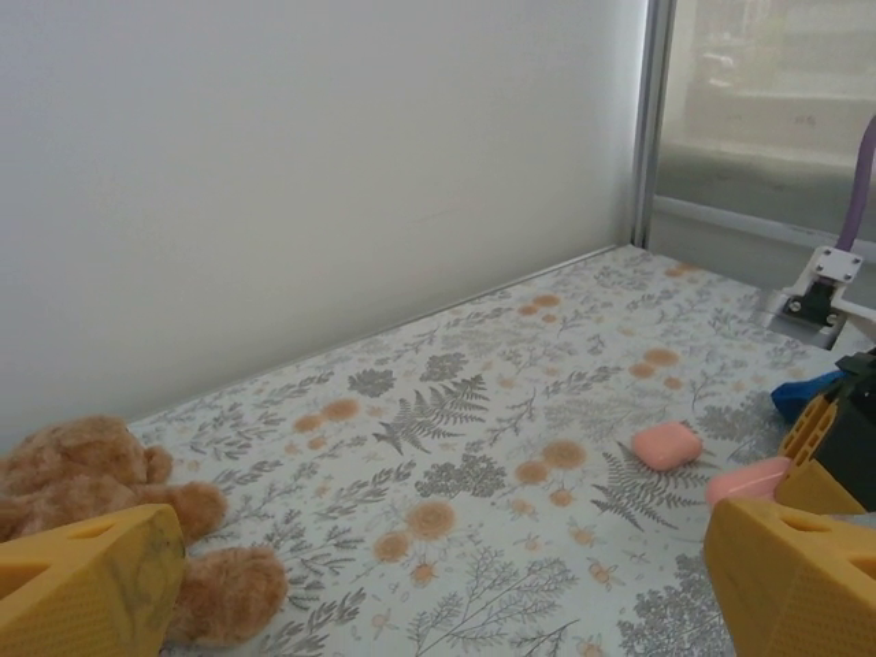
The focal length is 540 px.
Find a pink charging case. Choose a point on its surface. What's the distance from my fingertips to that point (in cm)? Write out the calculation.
Where the fingertips would meet: pixel (443, 529), depth ≈ 9.3 cm
Pink charging case: pixel (667, 445), depth ≈ 49.2 cm
Forward = object depth - fingertip depth = 49.2 - 9.3 = 39.9 cm
Right of the fingertips ≈ 21.4 cm
Down from the fingertips ≈ 7.2 cm
Straight-line distance = √(forward² + right² + down²) = √(39.9² + 21.4² + 7.2²) = 45.8 cm
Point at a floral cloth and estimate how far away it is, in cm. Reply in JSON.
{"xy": [442, 479], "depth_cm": 50.8}
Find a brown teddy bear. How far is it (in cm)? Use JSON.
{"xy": [84, 468], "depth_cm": 44.5}
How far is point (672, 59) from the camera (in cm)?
89.1
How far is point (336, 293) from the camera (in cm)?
77.2
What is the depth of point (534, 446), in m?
0.538
